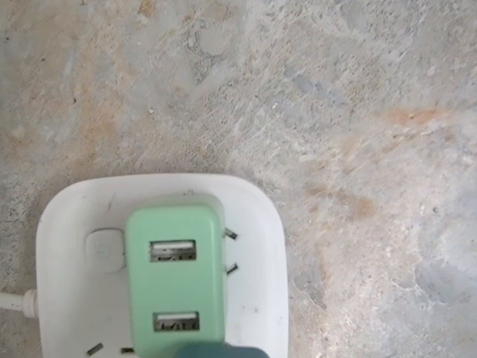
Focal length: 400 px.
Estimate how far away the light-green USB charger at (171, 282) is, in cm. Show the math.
True size: about 2.6 cm
Edge pixels: (129, 285), (224, 279)
Apparent size = sqrt((224 - 129)^2 + (285 - 279)^2) = 95 px
Depth = focal length * true size / apparent size = 400 * 2.6 / 95 = 10.9 cm
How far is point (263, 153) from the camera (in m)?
0.176
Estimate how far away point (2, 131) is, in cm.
18.1
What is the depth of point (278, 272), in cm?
15.6
